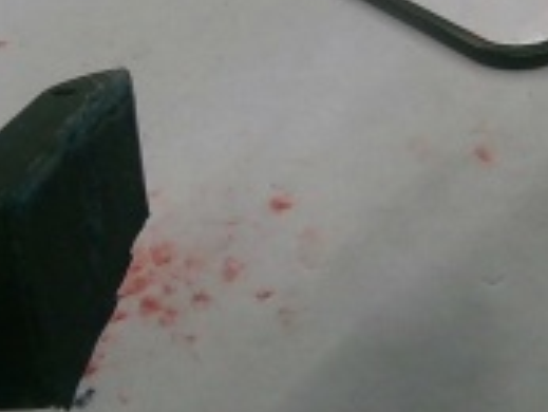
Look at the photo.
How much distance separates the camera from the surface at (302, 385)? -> About 0.131 metres.
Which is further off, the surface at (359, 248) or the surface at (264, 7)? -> The surface at (264, 7) is further away.
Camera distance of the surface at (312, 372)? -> Maybe 0.132 metres.
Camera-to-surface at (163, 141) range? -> The surface at (163, 141) sits about 0.168 metres away.
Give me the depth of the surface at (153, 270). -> Depth: 0.150 metres.
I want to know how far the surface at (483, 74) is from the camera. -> Depth: 0.158 metres.
